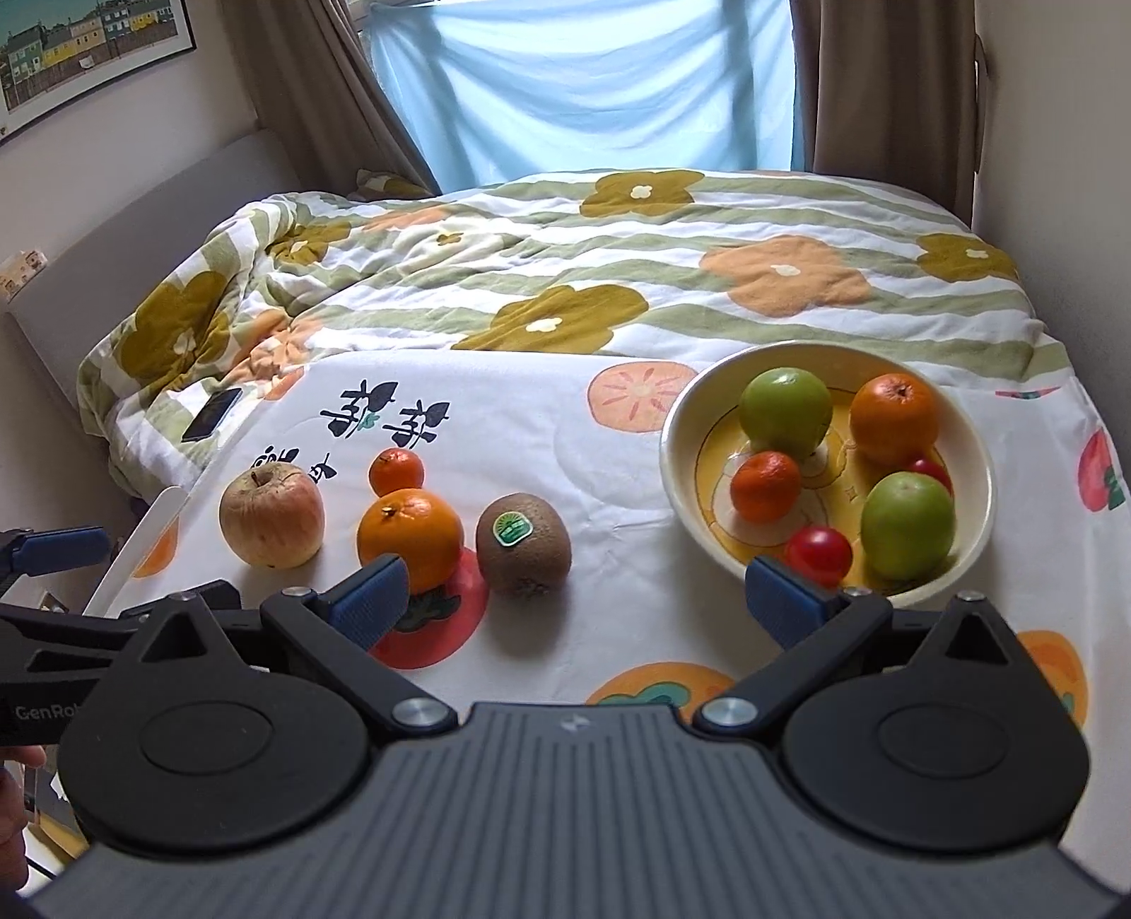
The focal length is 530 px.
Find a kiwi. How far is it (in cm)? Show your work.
Pixel: (524, 550)
Edge pixels: (477, 555), (568, 534)
Apparent span = √((568 - 477)² + (555 - 534)²) = 93 px
Physical span ≈ 4.8 cm
Depth = focal length · physical span / apparent span = 530 · 4.8 / 93 = 27.4 cm
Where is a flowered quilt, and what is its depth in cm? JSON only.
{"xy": [677, 263], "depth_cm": 87.2}
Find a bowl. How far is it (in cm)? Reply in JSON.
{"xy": [705, 445], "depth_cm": 31.9}
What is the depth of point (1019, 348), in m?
0.552
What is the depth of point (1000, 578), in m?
0.216
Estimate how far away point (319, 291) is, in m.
1.066
